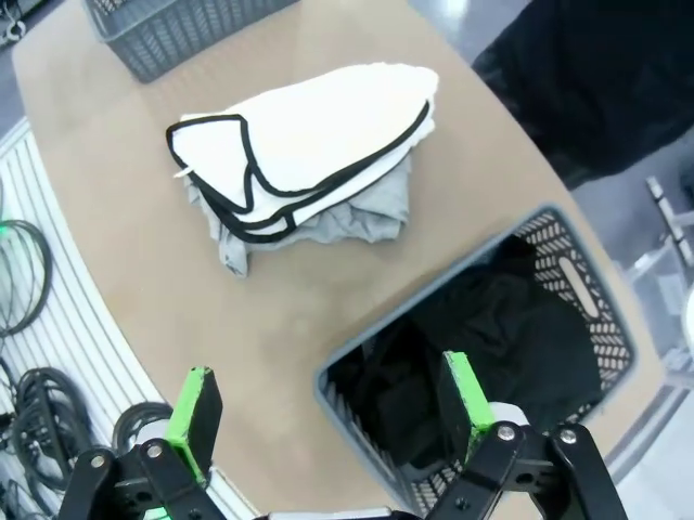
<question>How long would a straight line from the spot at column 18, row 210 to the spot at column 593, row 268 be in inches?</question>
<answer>37.1</answer>
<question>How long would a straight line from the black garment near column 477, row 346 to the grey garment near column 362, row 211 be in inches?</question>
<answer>7.8</answer>
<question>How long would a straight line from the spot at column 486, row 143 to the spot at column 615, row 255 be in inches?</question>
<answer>54.0</answer>
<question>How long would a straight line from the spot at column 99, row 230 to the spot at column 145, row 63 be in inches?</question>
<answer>9.2</answer>
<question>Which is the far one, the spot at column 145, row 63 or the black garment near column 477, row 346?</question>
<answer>spot at column 145, row 63</answer>
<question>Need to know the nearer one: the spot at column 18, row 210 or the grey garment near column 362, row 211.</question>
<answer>grey garment near column 362, row 211</answer>
